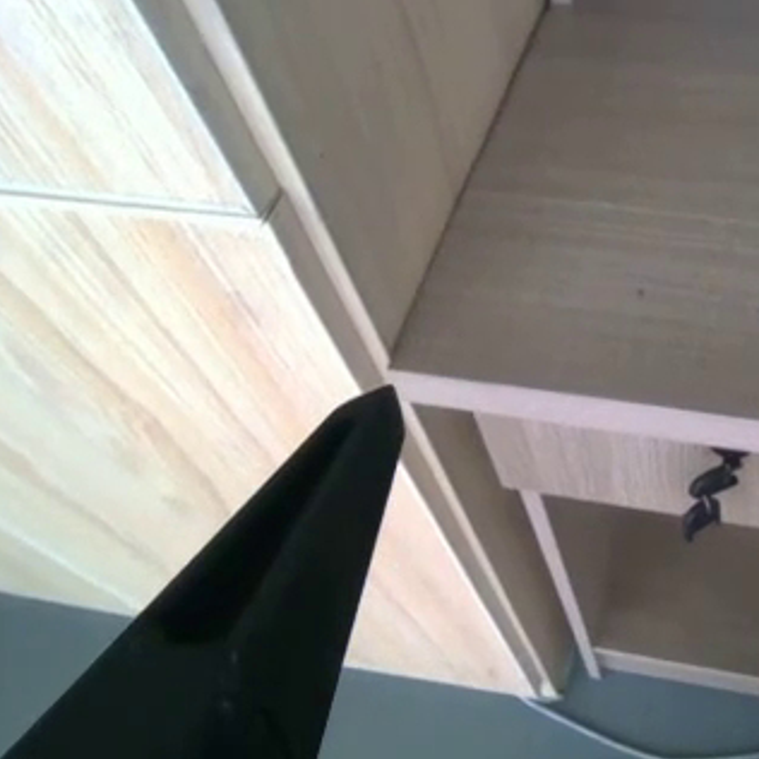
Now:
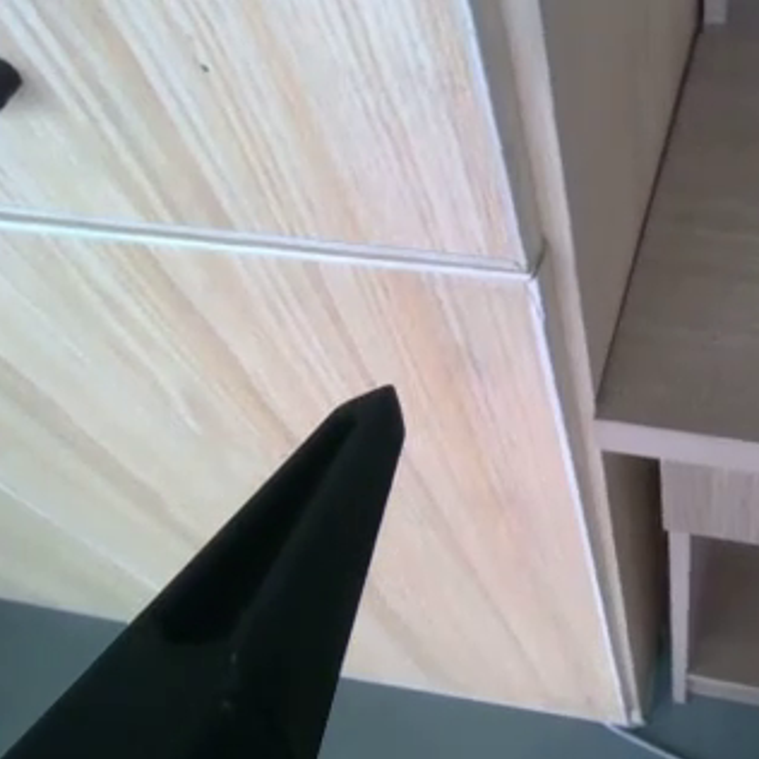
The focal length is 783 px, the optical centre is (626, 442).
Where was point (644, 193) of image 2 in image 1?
[459, 160]
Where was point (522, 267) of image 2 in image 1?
[251, 212]
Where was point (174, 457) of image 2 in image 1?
[24, 416]
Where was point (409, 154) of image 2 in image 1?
[114, 102]
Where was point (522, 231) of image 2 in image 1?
[240, 176]
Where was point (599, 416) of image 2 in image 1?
[393, 367]
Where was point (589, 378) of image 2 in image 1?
[372, 328]
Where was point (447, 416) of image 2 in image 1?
[246, 366]
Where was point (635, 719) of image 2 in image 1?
[546, 692]
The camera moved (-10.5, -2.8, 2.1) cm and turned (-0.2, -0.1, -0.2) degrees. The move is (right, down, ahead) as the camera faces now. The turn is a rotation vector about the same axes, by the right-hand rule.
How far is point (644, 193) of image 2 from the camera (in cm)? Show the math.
Same point in image 1: (459, 160)
Lens distortion: small
Corrected for the turn = (459, 160) rotated by (0.2, 0.1, 0.2) degrees = (461, 156)
Disparity in x = 461 − 644 = -183 px
Pixels from centre = 461 − 626 = -165 px
Depth = (focal length × move right − pixels from centre × move ahead) / disparity = (783 × (-10.5) − (-165) × 2.1) / (-183) = (-8221.5 − (-346.5)) / (-183) = -7875 / (-183) = 43.0 cm
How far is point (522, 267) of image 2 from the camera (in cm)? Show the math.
Same point in image 1: (251, 212)
Lens distortion: small
Corrected for the turn = (251, 212) rotated by (0.2, 0.1, 0.2) degrees = (253, 208)
Disparity in x = 253 − 522 = -269 px
Pixels from centre = 253 − 626 = -373 px
Depth = (focal length × move right − pixels from centre × move ahead) / disparity = (783 × (-10.5) − (-373) × 2.1) / (-269) = (-8221.5 − (-783.3)) / (-269) = -7438.2 / (-269) = 27.7 cm
